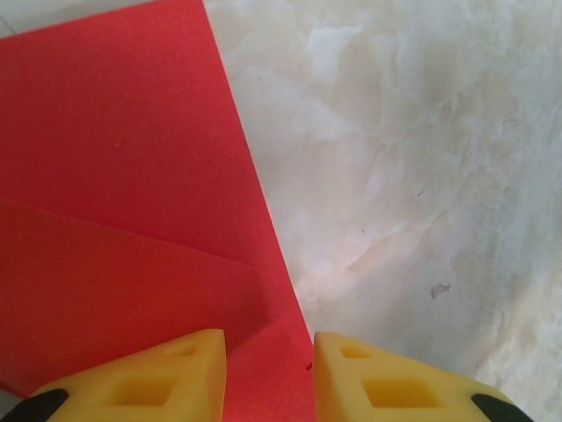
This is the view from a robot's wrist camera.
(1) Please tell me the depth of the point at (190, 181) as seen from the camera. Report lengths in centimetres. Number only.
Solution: 8.2
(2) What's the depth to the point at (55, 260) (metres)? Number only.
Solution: 0.068
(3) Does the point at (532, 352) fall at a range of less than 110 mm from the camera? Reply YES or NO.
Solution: NO.
